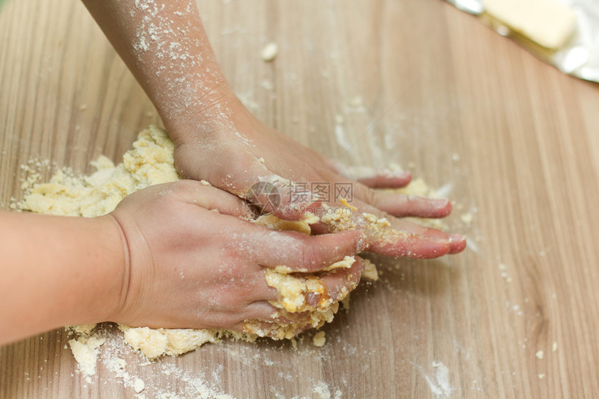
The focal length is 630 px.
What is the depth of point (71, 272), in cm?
27.5
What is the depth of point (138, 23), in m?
0.33
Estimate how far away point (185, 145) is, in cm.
33.4
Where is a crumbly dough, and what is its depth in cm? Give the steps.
Location: (162, 170)
Endpoints: (37, 184), (329, 321)
Span in the image = sqrt((329 - 37)**2 + (321 - 184)**2) = 323 px
Actual span ~ 17.5 cm
Distance from the camera = focal length * actual span / span in the image = 630 * 17.5 / 323 = 34.1 cm
